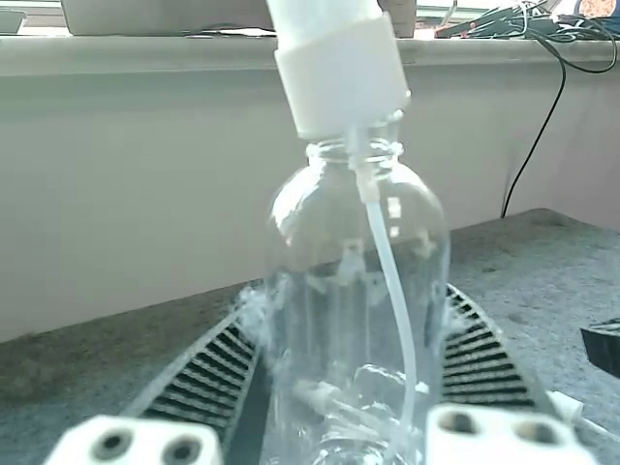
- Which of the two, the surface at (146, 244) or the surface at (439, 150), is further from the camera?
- The surface at (439, 150).
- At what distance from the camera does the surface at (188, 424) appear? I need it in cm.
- About 8.3 centimetres.
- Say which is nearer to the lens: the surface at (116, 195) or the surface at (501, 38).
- The surface at (116, 195).
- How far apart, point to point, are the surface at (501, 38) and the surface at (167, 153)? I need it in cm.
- About 43.4 centimetres.
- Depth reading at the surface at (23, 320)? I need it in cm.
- About 41.0 centimetres.
